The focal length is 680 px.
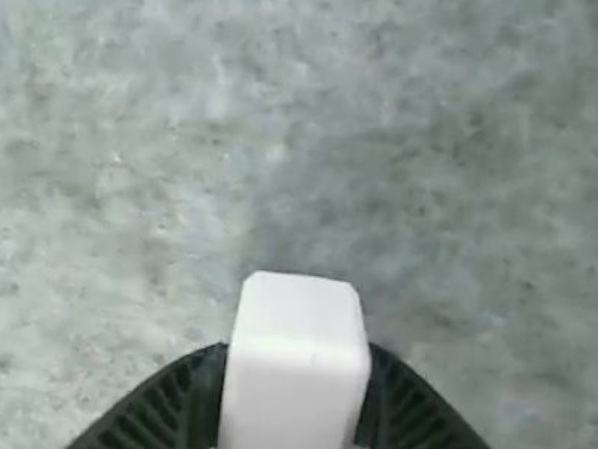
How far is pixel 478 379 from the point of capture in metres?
0.134

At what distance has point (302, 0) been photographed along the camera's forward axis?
5.22 inches

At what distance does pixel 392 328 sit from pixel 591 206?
45 millimetres

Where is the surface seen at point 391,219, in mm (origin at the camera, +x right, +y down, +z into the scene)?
(18, -1, 134)

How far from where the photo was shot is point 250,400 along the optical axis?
0.365ft

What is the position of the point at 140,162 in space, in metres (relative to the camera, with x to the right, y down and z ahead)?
(-0.033, -0.013, 0.141)

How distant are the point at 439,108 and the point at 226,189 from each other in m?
0.045

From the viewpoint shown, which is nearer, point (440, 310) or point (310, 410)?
point (310, 410)

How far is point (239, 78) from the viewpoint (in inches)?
5.36

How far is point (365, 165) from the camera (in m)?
0.134

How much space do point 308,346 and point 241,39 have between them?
0.063 m

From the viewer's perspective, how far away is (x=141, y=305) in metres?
0.145

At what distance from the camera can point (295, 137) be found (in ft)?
0.445

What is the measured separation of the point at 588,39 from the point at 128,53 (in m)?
0.088

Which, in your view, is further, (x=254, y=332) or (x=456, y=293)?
(x=456, y=293)

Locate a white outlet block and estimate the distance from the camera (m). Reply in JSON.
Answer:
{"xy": [287, 422], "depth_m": 0.112}

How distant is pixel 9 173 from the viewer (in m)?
0.146

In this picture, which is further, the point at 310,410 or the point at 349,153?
the point at 349,153
